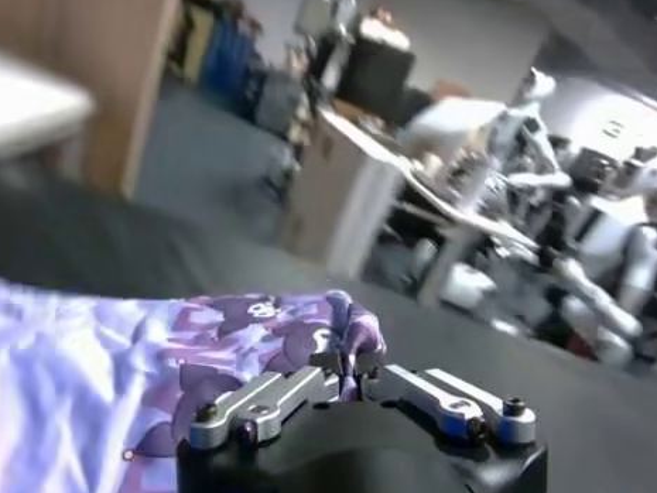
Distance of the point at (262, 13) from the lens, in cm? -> Its depth is about 617.4 cm.
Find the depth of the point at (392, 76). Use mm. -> I'd say 2134 mm.
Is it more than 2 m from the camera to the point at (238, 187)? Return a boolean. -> true
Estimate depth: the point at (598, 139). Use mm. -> Depth: 6302 mm.
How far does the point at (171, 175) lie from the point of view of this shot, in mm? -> Somewhere near 3169 mm.
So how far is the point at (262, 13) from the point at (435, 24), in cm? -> I'd say 235.8 cm.
